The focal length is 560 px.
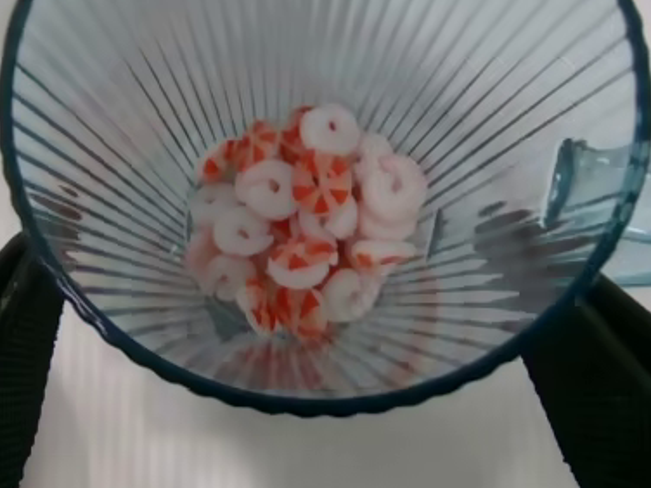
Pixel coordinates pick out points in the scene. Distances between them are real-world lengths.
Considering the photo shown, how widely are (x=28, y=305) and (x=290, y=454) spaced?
109 mm

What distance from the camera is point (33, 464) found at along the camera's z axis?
164 millimetres

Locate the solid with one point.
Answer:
(303,224)

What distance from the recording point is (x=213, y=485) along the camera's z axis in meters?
0.17

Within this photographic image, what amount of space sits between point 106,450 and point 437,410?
0.342 feet

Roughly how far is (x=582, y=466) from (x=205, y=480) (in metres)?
0.11

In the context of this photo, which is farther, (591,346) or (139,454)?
(139,454)

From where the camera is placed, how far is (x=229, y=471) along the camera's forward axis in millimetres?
170

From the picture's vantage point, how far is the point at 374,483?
6.86 inches

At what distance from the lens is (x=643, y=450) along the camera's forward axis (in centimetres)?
8.3

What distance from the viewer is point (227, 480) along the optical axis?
16.9cm

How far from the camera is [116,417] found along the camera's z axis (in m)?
0.17

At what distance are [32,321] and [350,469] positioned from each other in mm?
118

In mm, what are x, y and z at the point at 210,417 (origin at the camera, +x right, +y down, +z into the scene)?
(-36, 55, 172)

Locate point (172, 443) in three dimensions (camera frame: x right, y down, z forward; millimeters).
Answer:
(-48, 63, 169)

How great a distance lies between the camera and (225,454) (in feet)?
0.56
